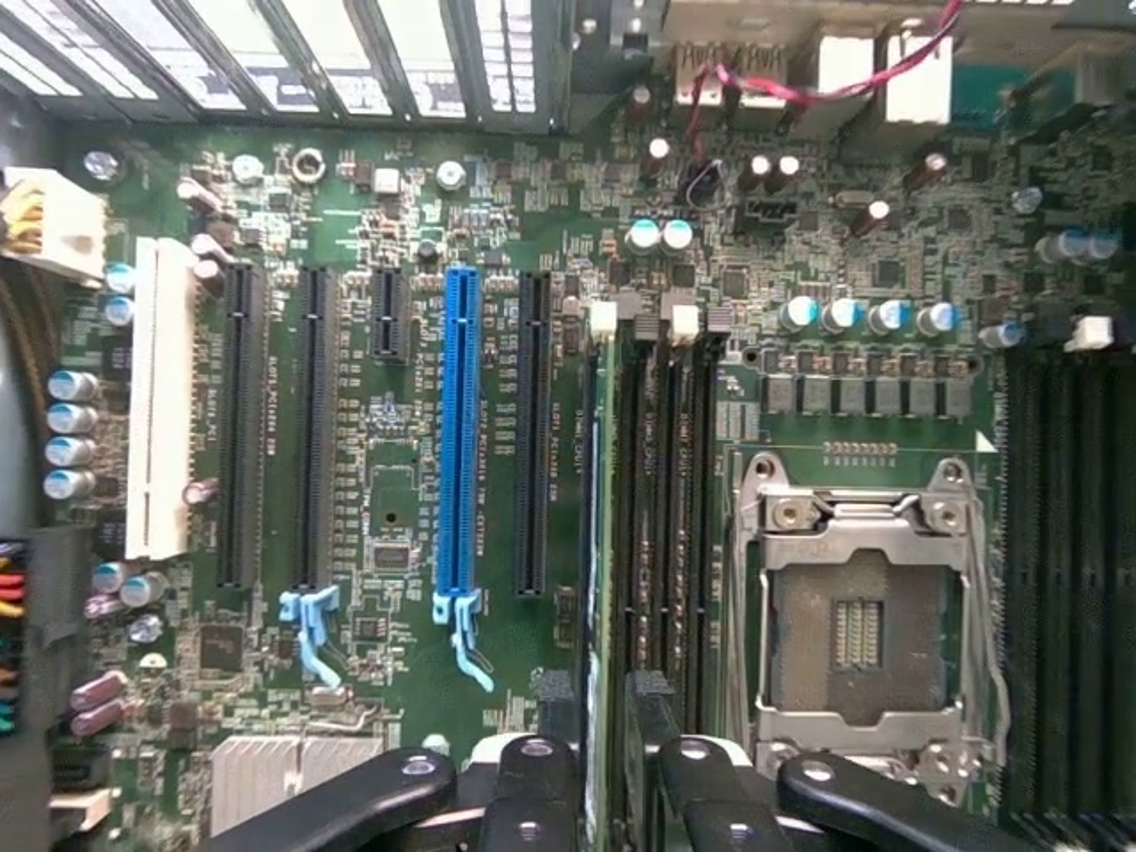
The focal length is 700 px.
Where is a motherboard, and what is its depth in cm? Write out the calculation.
Location: (700, 453)
Edges: (54, 481), (1005, 477)
Size in the image = sqrt((1005 - 54)**2 + (481 - 477)**2) = 951 px
Real size ~ 27.4 cm
Depth = focal length * real size / size in the image = 700 * 27.4 / 951 = 20.2 cm
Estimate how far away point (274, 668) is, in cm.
20.1
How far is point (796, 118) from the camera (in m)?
0.20
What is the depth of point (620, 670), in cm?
20.1
